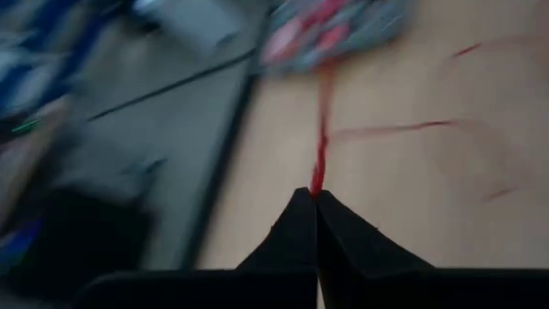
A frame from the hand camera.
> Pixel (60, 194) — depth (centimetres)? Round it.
170
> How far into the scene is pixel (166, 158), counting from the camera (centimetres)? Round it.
236
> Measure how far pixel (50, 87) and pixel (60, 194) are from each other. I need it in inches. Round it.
125
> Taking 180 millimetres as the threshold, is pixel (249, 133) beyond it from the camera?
Yes.
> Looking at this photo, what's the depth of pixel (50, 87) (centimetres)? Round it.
412
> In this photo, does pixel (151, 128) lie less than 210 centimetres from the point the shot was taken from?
No.
